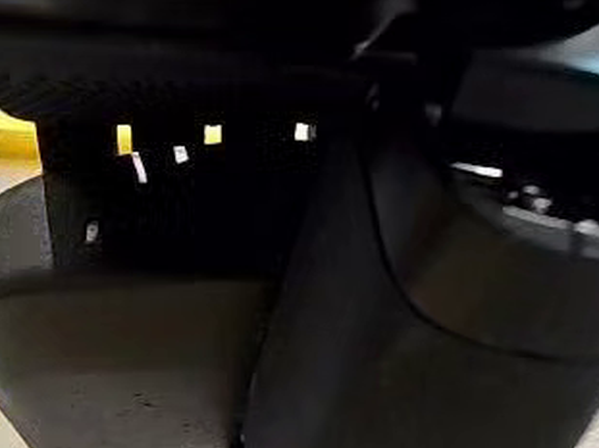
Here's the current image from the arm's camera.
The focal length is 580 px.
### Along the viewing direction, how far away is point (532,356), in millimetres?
78 mm.

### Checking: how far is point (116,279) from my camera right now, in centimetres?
Point (116,279) sits about 9.0 cm away.

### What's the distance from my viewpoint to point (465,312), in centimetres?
I'd estimate 7.3 cm.

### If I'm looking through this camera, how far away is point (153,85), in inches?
2.8 in, roughly.

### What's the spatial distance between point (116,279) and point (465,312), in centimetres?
They're about 5.2 cm apart.

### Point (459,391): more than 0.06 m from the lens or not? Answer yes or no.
yes

